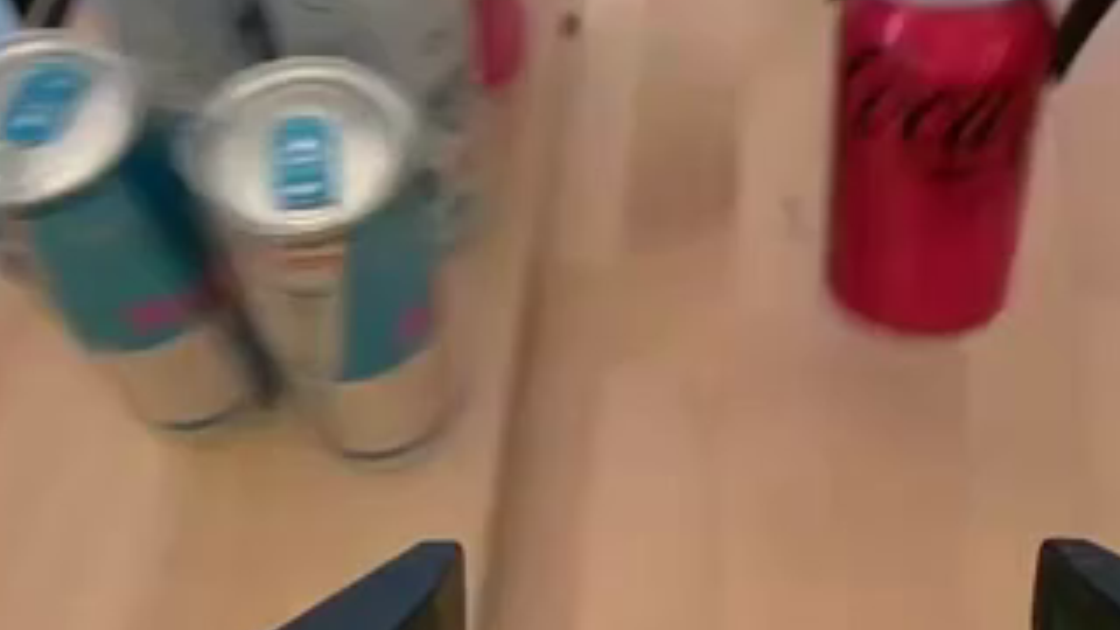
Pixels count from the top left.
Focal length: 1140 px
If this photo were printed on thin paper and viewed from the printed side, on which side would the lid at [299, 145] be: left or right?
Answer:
Left.
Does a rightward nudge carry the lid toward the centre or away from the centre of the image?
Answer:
Toward the centre.
